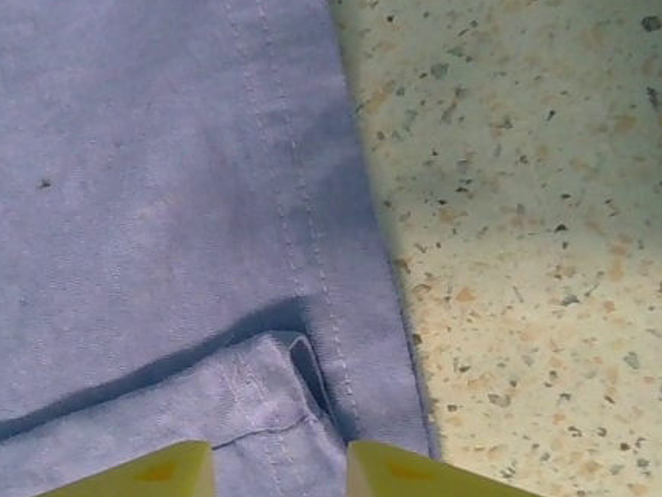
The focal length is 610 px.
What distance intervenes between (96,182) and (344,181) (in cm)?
6.3

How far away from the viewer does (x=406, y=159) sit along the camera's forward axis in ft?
0.45

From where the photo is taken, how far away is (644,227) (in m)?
0.13

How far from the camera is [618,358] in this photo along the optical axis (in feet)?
0.43

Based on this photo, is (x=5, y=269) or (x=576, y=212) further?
(x=5, y=269)

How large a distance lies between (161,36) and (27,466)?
119 mm

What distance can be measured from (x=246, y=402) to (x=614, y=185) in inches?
3.72

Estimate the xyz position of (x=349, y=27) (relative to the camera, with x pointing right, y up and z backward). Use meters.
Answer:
(0.004, 0.050, -0.136)

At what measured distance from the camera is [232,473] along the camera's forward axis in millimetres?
146

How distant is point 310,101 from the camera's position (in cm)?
13.9

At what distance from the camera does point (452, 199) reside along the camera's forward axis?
0.443 feet

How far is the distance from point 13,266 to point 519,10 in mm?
137

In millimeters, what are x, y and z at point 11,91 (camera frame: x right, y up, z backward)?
(-84, 41, -150)

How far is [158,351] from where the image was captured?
148mm

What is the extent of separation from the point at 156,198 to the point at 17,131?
43 millimetres

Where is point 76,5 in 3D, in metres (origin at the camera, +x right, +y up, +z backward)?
(-0.064, 0.062, -0.146)

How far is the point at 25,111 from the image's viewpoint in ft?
0.49

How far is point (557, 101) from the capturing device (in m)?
0.13

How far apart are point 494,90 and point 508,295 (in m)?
0.04
